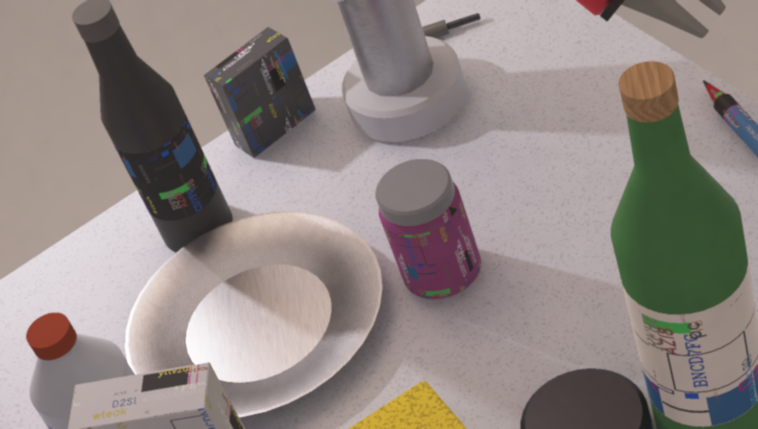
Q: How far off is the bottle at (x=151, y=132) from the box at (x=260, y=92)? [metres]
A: 0.15
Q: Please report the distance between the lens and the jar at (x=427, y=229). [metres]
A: 1.17
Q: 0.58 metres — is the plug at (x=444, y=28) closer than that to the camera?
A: no
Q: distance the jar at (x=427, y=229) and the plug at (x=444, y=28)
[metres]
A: 0.31
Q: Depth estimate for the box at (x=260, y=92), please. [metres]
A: 1.36
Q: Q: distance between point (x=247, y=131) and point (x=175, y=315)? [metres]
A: 0.18
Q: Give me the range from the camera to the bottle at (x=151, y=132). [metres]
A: 1.24
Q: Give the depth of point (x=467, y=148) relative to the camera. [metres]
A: 1.33
